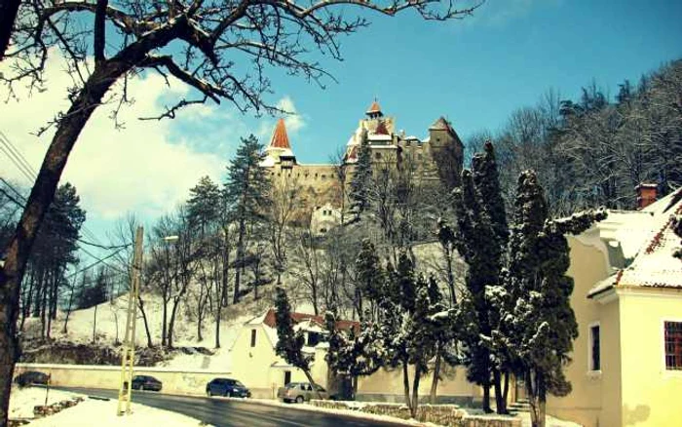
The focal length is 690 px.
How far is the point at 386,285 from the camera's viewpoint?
3328cm

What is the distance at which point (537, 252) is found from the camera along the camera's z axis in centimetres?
2312

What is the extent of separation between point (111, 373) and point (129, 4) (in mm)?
49000

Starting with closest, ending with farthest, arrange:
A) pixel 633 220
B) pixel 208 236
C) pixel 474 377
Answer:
pixel 633 220 < pixel 474 377 < pixel 208 236

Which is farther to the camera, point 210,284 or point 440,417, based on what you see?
point 210,284

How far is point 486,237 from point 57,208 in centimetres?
4962

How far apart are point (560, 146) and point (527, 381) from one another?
31634 millimetres

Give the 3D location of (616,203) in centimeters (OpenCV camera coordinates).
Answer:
(1843, -68, 4600)

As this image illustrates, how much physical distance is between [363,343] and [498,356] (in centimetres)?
1438

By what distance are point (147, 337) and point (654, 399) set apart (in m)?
53.5

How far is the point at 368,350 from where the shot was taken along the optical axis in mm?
37875

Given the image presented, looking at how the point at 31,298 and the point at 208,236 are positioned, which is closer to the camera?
the point at 31,298

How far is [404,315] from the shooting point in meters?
32.9

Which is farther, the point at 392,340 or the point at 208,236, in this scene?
the point at 208,236

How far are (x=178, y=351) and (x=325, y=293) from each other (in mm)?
14744

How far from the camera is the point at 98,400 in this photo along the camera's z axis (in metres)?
29.9

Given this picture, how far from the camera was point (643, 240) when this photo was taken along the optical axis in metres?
22.7

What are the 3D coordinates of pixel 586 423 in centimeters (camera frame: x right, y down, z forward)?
(822, 704, 2305)

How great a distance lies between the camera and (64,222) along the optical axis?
56219 millimetres

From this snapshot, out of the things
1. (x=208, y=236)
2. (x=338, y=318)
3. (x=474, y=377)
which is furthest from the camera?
(x=208, y=236)

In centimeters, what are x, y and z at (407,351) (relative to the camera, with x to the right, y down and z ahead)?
(296, 610, 3042)

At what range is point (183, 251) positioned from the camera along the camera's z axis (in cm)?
7031

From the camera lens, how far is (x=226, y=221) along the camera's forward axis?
250 ft
